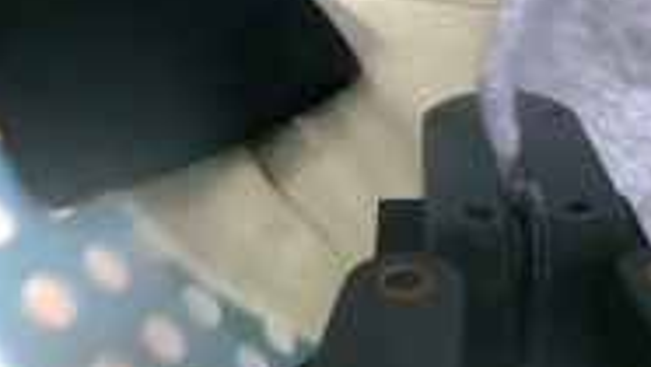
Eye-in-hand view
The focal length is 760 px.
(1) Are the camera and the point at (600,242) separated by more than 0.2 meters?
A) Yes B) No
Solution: B
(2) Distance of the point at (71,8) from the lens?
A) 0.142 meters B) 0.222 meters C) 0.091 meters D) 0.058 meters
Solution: A
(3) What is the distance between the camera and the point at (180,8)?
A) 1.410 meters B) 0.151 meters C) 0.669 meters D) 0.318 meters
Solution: B
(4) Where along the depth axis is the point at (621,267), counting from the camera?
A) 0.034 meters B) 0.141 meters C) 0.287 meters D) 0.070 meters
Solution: D
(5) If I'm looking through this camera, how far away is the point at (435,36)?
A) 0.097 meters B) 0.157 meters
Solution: B
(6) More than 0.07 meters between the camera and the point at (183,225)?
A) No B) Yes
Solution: B
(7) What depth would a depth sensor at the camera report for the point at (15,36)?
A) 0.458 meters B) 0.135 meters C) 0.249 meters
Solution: B
